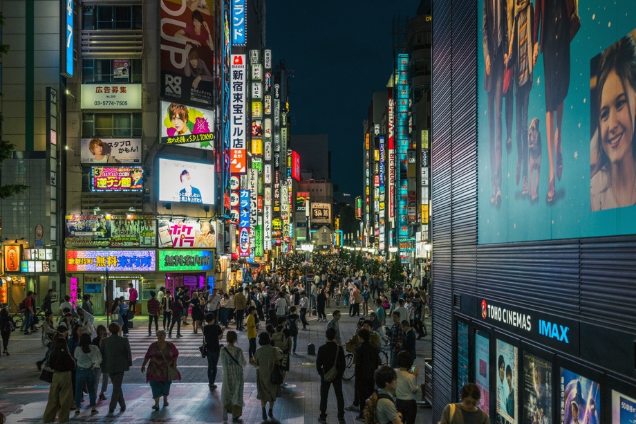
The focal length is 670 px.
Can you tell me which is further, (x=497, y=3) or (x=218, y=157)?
(x=218, y=157)

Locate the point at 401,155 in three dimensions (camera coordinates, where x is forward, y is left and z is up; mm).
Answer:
(72625, -9025, 6142)

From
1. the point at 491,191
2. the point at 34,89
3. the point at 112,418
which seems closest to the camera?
the point at 491,191

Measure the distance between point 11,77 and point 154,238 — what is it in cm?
1133

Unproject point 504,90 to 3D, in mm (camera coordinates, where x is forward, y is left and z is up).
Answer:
(7980, -2226, 1449)

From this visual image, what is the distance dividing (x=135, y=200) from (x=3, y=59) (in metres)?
10.1

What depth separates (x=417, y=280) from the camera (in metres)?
32.4

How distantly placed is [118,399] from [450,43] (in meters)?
9.28

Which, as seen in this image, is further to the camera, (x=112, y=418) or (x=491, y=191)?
(x=112, y=418)

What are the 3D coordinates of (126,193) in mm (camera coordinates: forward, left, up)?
(37500, 10732, 1044)

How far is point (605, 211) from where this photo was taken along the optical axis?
514 centimetres

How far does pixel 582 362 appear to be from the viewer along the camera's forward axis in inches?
222

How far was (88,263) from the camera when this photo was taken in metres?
35.9

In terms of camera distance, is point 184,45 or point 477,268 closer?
point 477,268

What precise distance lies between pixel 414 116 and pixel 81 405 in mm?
61151

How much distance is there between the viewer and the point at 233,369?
1234cm

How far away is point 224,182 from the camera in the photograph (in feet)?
148

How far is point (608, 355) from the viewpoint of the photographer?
512 cm

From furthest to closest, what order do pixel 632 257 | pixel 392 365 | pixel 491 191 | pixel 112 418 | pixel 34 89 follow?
pixel 34 89, pixel 392 365, pixel 112 418, pixel 491 191, pixel 632 257

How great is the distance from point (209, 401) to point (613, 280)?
10.6 meters

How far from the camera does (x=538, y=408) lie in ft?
22.4

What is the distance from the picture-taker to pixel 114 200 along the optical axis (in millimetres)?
37312

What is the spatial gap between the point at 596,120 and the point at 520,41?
2.37 meters
